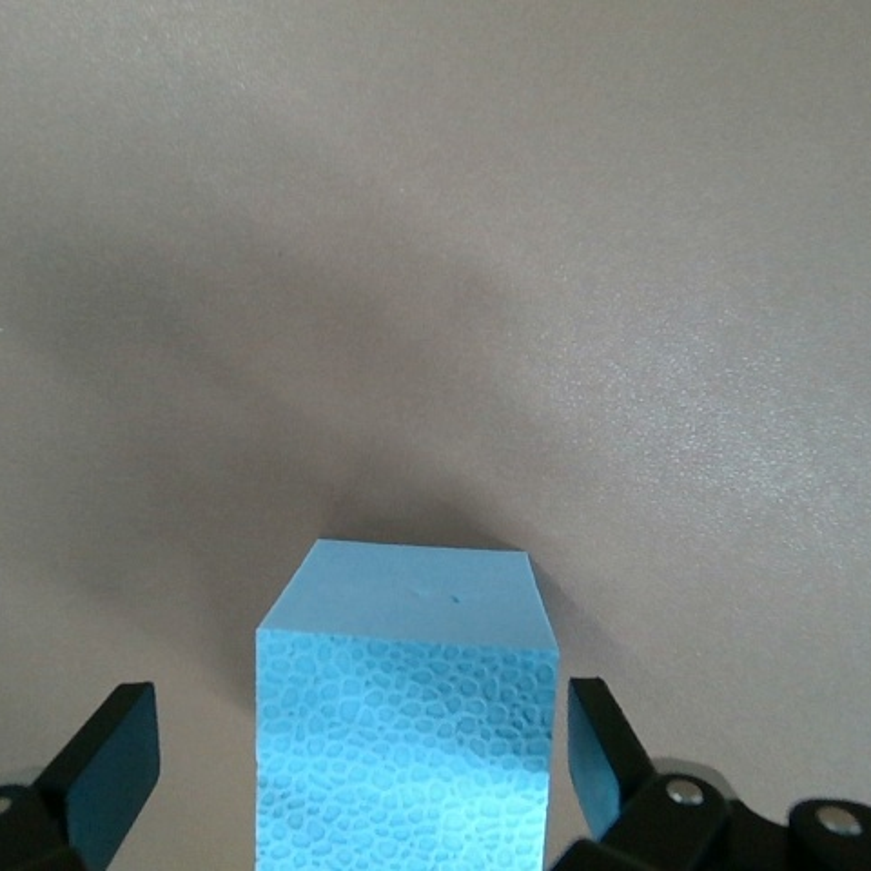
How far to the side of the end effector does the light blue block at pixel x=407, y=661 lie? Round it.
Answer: 1 centimetre right
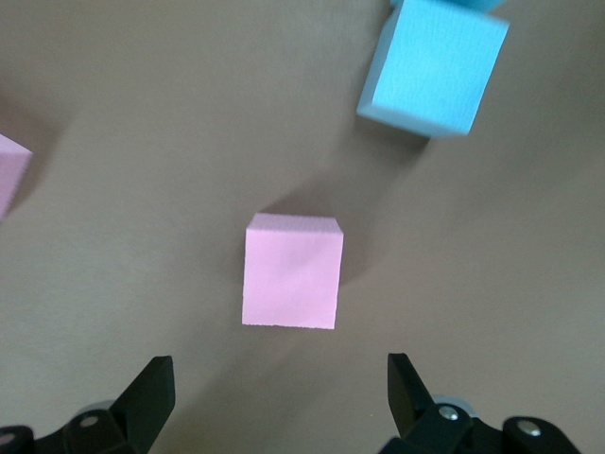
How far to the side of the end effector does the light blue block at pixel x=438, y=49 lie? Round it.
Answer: 8 centimetres right
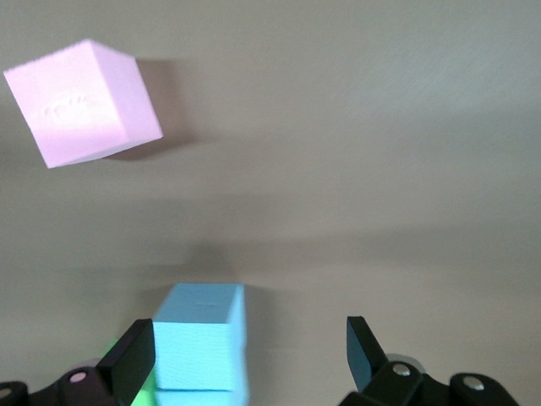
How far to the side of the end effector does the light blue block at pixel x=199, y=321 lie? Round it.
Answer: 4 centimetres left
